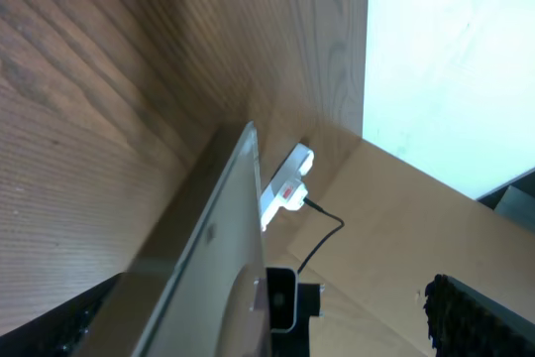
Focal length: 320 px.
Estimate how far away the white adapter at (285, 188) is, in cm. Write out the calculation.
Actual span ≈ 6.3 cm
Opposite edges: (271, 179), (302, 200)
Apparent span = √((302 − 271)² + (200 − 179)²) = 37 px
Depth = focal length × actual span / apparent span = 320 × 6.3 / 37 = 54.5 cm
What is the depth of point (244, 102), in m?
0.349
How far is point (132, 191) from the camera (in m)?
0.281
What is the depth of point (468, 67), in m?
0.467
